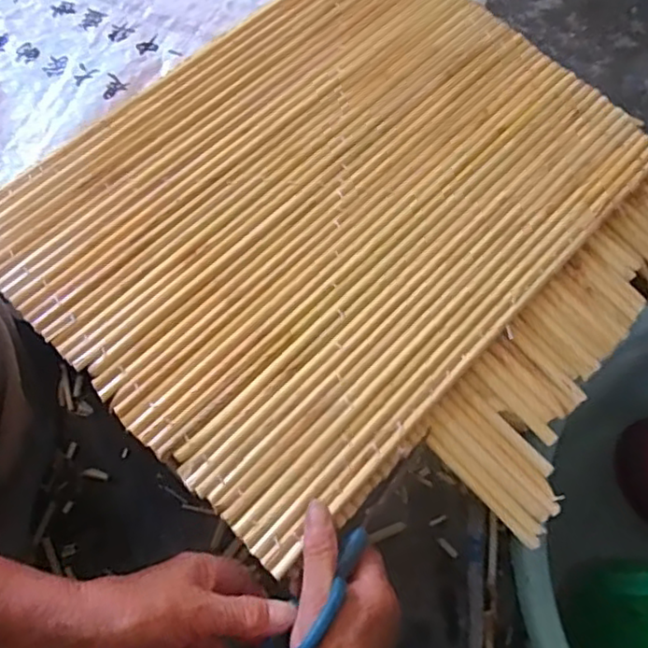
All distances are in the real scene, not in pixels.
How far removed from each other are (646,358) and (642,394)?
70mm

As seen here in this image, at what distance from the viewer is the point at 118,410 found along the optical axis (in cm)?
40.3

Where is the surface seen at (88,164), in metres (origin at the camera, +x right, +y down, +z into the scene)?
(-0.173, -0.117, 0.447)

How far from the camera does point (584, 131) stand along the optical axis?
0.529m

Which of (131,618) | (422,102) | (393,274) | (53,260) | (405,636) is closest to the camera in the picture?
(131,618)

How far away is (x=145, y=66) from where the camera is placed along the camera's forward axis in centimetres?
51.8

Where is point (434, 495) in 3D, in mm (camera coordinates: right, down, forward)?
(119, 187, 731)

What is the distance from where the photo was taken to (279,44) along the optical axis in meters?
0.506

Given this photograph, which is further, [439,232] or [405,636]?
[405,636]

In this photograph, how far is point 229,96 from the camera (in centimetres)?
48.5

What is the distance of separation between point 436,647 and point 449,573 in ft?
0.236

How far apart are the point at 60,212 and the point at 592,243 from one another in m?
0.397

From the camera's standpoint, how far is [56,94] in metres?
0.499

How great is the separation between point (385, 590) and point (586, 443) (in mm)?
488

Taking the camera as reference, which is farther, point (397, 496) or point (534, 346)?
point (397, 496)

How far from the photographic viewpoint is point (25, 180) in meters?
0.436

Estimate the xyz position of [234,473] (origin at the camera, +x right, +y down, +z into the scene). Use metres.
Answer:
(-0.058, 0.094, 0.407)

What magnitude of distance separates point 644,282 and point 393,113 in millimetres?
233

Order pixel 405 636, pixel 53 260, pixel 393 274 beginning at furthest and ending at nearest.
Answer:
pixel 405 636 > pixel 393 274 > pixel 53 260

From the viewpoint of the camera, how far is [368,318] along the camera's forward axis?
45.6 centimetres

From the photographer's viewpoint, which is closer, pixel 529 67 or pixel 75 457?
pixel 529 67

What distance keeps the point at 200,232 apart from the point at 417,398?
0.626 ft

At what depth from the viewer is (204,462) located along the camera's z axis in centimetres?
40.5
